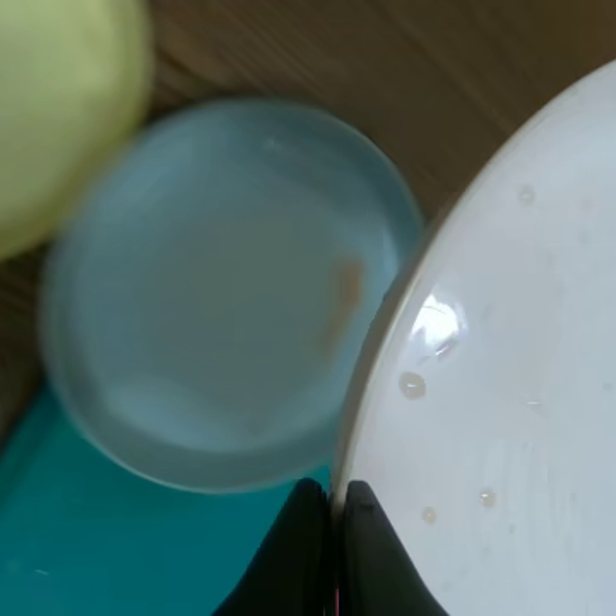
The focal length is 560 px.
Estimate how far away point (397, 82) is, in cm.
31.9
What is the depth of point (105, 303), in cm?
25.9
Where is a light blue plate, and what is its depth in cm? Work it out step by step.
Location: (238, 242)
Endpoints: (143, 475), (293, 104)
Apparent size = √((293 − 143)² + (475 − 104)²) = 400 px
Real size ≈ 20.5 cm
Depth = focal length × real size ÷ apparent size = 560 × 20.5 ÷ 400 = 28.7 cm
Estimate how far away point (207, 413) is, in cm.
28.8
